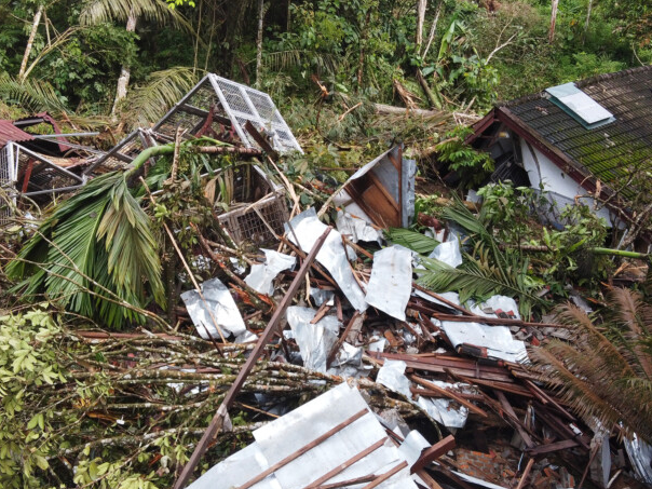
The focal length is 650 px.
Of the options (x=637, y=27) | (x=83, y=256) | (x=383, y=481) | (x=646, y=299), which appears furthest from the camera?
(x=637, y=27)

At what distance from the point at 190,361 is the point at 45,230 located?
65.7 inches

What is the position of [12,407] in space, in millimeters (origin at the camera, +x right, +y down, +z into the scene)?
(-1723, 895, 3434)

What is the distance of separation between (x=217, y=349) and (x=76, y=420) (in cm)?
106

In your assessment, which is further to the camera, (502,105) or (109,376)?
(502,105)

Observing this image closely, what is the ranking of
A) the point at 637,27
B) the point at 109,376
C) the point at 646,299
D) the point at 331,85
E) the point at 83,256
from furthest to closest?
the point at 331,85, the point at 637,27, the point at 646,299, the point at 83,256, the point at 109,376

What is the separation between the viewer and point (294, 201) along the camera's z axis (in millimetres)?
5965

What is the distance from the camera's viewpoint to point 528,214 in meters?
7.58

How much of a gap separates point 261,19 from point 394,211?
20.5ft

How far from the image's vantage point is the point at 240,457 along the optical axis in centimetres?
343

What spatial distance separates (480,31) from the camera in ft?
48.0

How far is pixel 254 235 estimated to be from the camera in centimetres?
597

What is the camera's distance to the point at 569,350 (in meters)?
4.19

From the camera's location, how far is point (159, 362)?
434cm

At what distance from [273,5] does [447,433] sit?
10.2 meters

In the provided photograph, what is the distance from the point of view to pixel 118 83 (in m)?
11.3

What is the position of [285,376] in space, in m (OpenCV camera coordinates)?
(-0.28, 0.92, 4.44)

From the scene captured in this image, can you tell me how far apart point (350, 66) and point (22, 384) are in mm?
9558

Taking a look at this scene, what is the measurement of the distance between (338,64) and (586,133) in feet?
15.5

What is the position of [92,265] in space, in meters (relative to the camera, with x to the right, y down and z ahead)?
(-1.76, 0.16, 4.80)

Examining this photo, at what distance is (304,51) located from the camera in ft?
37.9

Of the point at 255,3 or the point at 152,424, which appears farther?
the point at 255,3

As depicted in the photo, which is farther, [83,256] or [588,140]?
[588,140]
